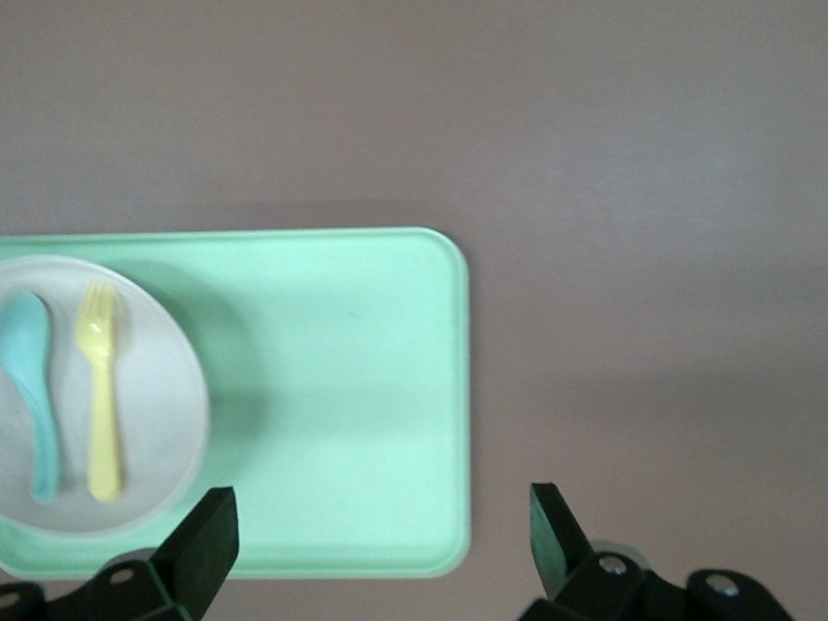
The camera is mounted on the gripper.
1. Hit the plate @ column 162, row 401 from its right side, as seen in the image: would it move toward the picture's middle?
no
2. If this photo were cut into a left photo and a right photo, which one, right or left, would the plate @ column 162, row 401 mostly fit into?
left
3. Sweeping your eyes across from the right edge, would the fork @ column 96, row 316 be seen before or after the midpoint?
after
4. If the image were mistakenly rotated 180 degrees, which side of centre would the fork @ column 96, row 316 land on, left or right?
right
